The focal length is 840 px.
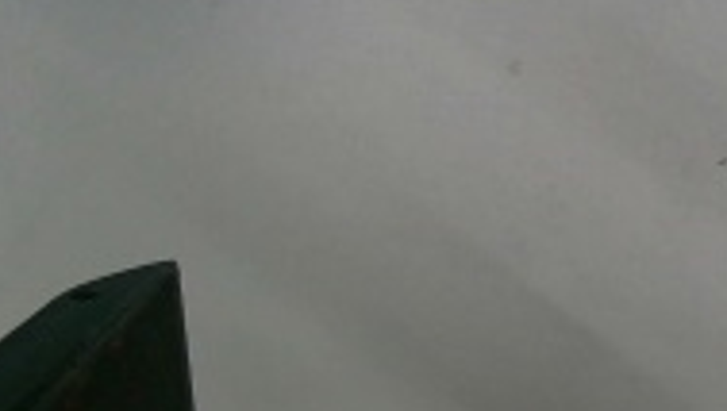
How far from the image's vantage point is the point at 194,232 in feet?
0.538

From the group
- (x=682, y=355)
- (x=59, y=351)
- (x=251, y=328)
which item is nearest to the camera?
(x=59, y=351)

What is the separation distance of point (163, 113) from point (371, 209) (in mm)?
45

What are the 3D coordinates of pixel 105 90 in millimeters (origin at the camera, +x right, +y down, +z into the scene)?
(-49, -22, 171)

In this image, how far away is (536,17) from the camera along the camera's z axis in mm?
151

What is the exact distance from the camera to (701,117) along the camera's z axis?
0.466 feet

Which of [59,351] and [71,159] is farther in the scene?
[71,159]

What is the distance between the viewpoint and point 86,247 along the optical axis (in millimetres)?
169

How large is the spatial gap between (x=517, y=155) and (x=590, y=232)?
0.063 feet

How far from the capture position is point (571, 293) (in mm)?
145

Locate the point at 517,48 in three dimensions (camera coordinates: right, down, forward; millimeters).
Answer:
(28, -29, 152)

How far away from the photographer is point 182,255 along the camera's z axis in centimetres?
16.4

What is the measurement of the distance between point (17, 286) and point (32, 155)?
0.026 metres

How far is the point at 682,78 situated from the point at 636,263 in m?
0.034

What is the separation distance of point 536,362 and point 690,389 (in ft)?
0.089

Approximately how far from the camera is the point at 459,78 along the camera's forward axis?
0.154 meters

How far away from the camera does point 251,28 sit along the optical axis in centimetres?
16.5

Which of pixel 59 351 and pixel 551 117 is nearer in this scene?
pixel 59 351

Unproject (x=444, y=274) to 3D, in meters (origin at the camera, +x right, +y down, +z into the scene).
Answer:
(0.015, 0.013, 0.151)

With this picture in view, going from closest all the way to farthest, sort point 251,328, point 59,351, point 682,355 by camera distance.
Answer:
point 59,351 → point 682,355 → point 251,328

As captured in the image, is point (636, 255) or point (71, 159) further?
point (71, 159)

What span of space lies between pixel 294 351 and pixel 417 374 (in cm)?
2.4

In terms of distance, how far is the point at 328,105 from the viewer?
0.160 meters
